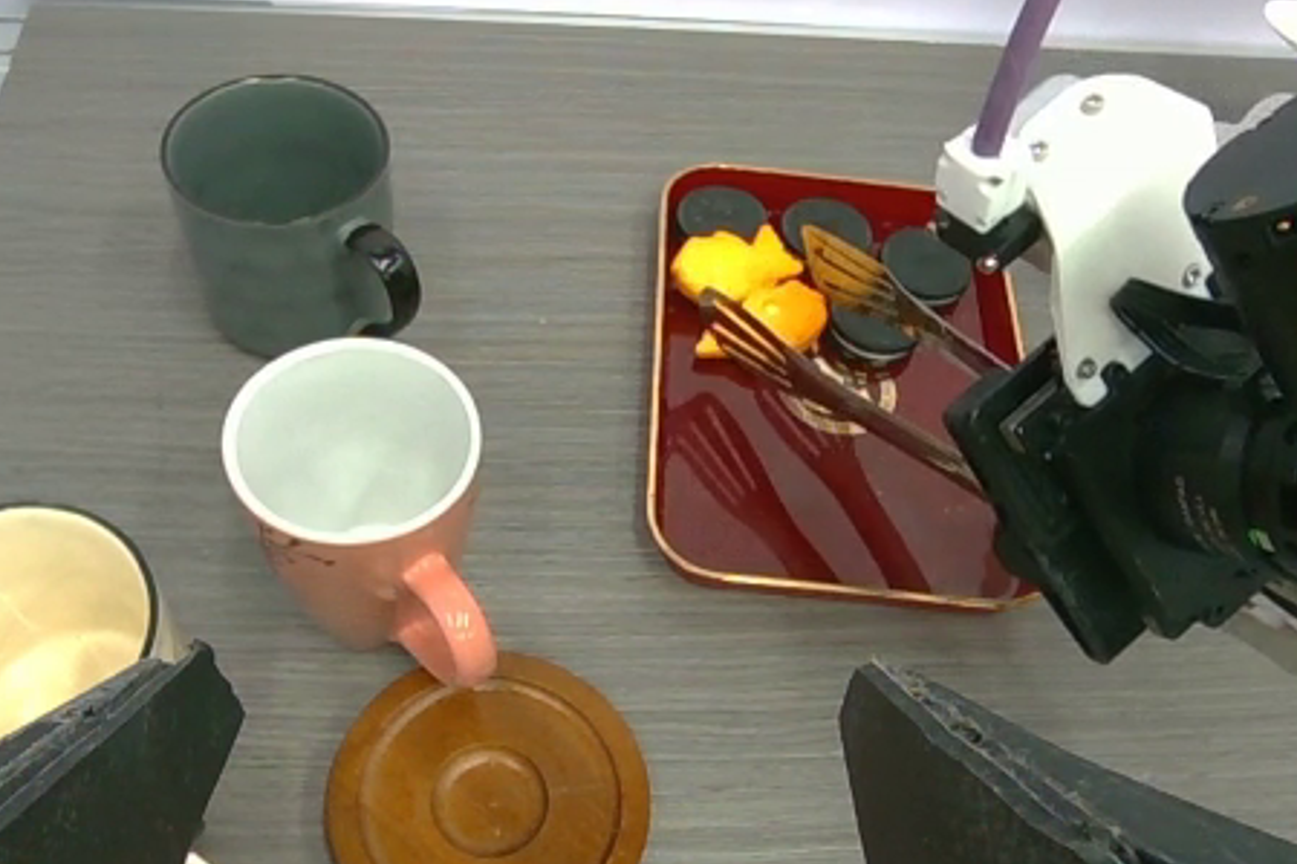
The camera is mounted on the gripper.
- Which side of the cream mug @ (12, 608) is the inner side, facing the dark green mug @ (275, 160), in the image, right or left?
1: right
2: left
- 1
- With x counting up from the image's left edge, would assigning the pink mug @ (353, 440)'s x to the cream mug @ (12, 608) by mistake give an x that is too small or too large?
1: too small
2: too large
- 2
